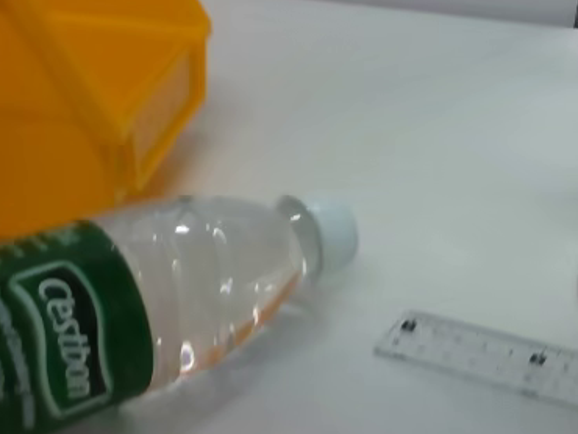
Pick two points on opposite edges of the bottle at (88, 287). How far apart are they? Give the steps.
Actual size ≈ 5.5 cm
Opposite edges: (71, 224), (120, 402)
Apparent size = √((120 − 71)² + (402 − 224)²) = 185 px
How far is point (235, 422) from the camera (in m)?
0.31
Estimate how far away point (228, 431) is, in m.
0.30
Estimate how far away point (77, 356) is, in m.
0.27
